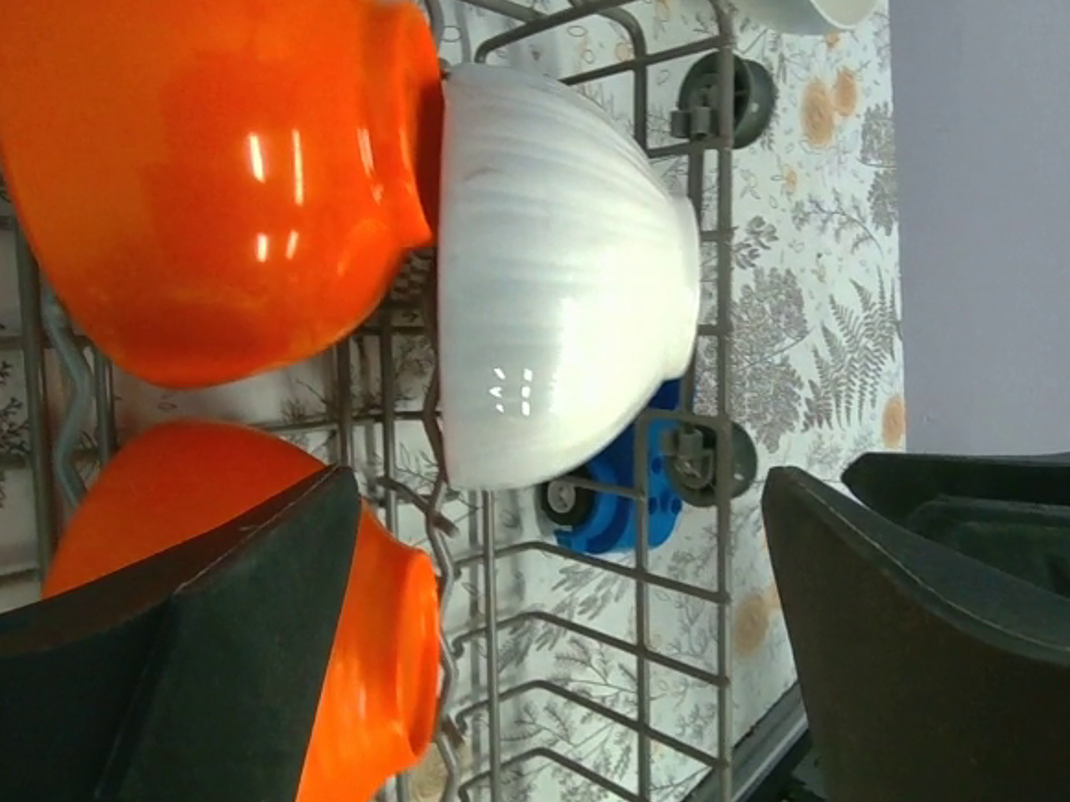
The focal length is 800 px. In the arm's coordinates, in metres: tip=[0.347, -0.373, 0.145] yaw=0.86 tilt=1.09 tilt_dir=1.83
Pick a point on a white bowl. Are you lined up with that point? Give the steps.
White bowl: pixel (569, 259)
Spot straight below the gripper: (248, 417)
Offset right in the picture ≈ 0.023 m
Offset up in the picture ≈ 0.042 m
Picture right, in the arm's axes = (cos(yaw), sin(yaw)) = (cos(0.86), sin(0.86)) = (0.652, 0.758)
Picture up, in the arm's axes = (-sin(yaw), cos(yaw)) = (-0.758, 0.652)
Move = offset right · picture right + offset up · picture up = 0.023 · (0.652, 0.758) + 0.042 · (-0.758, 0.652) = (-0.017, 0.045) m
New position = tip + move = (0.347, -0.373) + (-0.017, 0.045) = (0.330, -0.328) m
Distance to move = √((-0.017)² + 0.045²) = 0.048 m
Lined up (within 0.02 m)? 0.048 ≥ 0.02, so no
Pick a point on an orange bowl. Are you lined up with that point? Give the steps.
Orange bowl: pixel (216, 80)
Spot straight below the gripper: (248, 417)
Offset right in the picture ≈ -0.047 m
Offset up in the picture ≈ 0.069 m
Picture right, in the arm's axes = (cos(yaw), sin(yaw)) = (cos(0.86), sin(0.86)) = (0.652, 0.758)
Picture up, in the arm's axes = (-sin(yaw), cos(yaw)) = (-0.758, 0.652)
Move = offset right · picture right + offset up · picture up = -0.047 · (0.652, 0.758) + 0.069 · (-0.758, 0.652) = (-0.083, 0.009) m
New position = tip + move = (0.347, -0.373) + (-0.083, 0.009) = (0.264, -0.364) m
Distance to move = √((-0.083)² + 0.009²) = 0.083 m
Lined up (within 0.02 m)? 0.083 ≥ 0.02, so no
